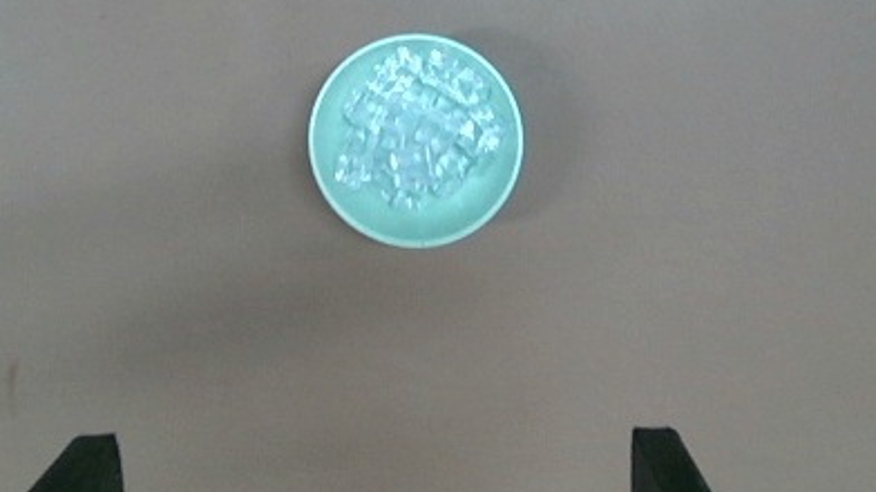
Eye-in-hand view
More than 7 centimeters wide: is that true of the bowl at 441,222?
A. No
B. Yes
B. Yes
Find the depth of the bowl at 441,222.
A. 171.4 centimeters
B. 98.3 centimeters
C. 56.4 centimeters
C. 56.4 centimeters
